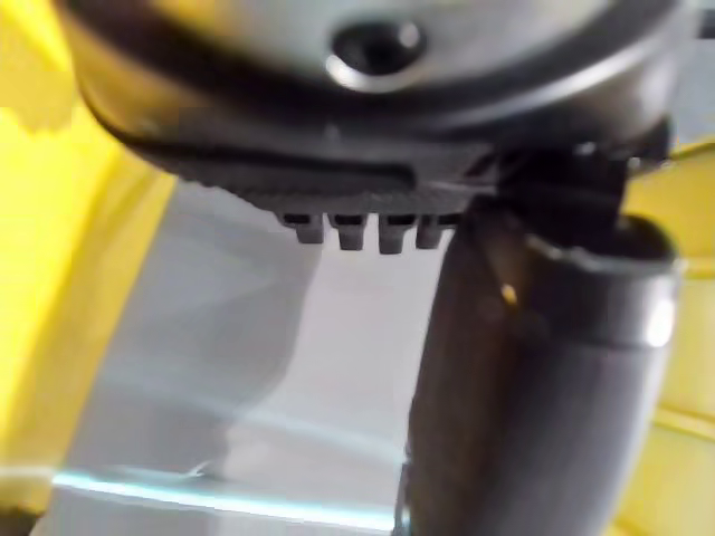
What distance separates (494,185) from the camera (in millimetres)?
54

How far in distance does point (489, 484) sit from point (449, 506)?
0.044 feet

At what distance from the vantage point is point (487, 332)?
2.10 inches

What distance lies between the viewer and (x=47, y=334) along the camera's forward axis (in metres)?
0.226

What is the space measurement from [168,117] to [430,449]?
7.4 centimetres

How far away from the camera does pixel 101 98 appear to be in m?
0.047

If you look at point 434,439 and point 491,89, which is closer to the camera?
point 491,89

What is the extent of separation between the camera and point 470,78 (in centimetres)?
4.4

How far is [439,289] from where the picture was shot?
0.066 metres

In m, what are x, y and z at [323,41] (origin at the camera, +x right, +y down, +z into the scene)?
(-0.006, -0.031, 0.042)

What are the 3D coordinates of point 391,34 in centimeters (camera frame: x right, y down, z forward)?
(0.2, -3.2, 4.2)

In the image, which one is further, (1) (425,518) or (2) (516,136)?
(1) (425,518)

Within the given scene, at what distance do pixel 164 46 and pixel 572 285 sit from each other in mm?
61

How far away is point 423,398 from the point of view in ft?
0.230

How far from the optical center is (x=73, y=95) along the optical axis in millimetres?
210

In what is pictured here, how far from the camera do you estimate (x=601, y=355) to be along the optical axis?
0.045 metres

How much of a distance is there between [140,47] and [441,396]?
7.1cm

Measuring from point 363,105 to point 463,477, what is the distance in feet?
0.209

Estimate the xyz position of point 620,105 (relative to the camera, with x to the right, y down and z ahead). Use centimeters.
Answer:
(3.3, -2.4, 4.4)

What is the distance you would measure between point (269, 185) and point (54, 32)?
234 mm
